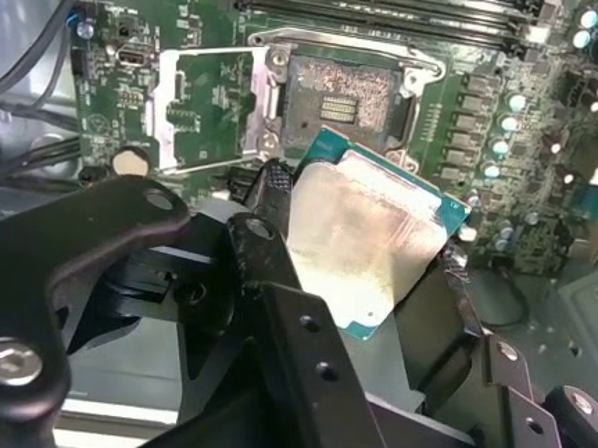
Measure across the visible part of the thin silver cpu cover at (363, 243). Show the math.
Physical size ≈ 4.1 cm
Opposite edges: (292, 192), (415, 281)
Size in the image = √((415 − 292)² + (281 − 192)²) = 152 px
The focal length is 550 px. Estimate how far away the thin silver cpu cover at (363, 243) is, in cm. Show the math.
Distance = focal length × physical size ÷ size in the image = 550 × 4.1 ÷ 152 = 14.8 cm
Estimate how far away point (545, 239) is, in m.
0.345
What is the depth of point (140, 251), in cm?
9.6
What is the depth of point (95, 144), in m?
0.315
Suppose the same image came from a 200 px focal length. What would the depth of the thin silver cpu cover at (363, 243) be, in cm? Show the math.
Distance = focal length × physical size ÷ size in the image = 200 × 4.1 ÷ 152 = 5.4 cm
